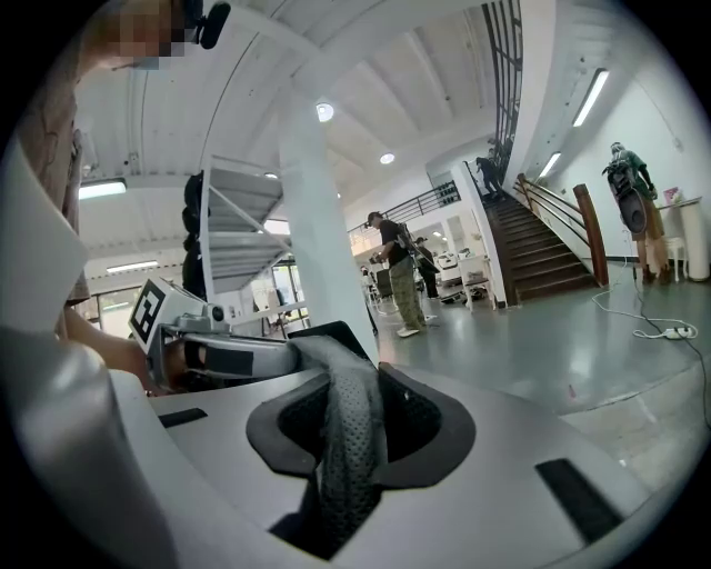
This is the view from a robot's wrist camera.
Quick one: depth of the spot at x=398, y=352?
The camera is 158.0 cm from the spot at x=398, y=352.
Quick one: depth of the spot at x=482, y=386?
The camera is 74.6 cm from the spot at x=482, y=386.
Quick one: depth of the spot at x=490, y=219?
The camera is 173.0 cm from the spot at x=490, y=219.
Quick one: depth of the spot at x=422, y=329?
The camera is 201.5 cm from the spot at x=422, y=329.
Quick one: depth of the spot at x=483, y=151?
The camera is 420.6 cm from the spot at x=483, y=151.
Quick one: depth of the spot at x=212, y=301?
The camera is 53.4 cm from the spot at x=212, y=301.
